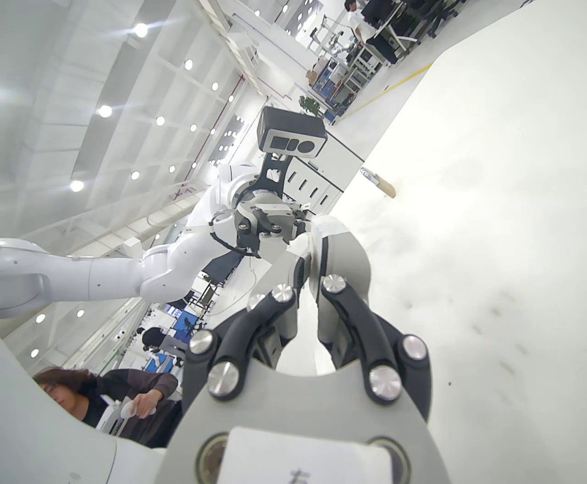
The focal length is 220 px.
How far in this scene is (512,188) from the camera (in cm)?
17.7

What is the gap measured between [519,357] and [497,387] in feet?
0.070

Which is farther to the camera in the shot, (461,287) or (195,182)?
(195,182)

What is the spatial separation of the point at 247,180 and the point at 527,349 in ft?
0.968

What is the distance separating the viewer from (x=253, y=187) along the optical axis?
11.09 inches

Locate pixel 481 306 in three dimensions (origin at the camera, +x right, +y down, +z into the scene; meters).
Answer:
(0.130, 0.056, 0.149)

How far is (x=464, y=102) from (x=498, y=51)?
92 mm

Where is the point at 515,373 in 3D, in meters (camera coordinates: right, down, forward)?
(0.123, 0.082, 0.112)

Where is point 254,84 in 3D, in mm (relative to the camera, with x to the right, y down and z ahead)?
(-1043, -3560, 5382)

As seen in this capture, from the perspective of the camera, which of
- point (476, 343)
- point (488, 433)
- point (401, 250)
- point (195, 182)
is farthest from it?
point (195, 182)

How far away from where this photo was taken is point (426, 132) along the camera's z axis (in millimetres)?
360

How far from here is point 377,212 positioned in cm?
35.6

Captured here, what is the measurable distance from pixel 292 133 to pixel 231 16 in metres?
5.568

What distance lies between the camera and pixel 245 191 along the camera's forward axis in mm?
284

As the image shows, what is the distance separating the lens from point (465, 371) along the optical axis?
135mm

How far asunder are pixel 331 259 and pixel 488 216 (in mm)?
170

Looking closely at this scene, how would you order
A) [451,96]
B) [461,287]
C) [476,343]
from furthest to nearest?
1. [451,96]
2. [461,287]
3. [476,343]

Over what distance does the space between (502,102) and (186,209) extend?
6.595 metres

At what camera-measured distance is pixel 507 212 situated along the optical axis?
6.68 inches

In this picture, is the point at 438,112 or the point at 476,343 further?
the point at 438,112

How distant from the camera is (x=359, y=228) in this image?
38.2 centimetres

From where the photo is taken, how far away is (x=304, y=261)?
0.114 meters

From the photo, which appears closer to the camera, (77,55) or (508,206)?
(508,206)
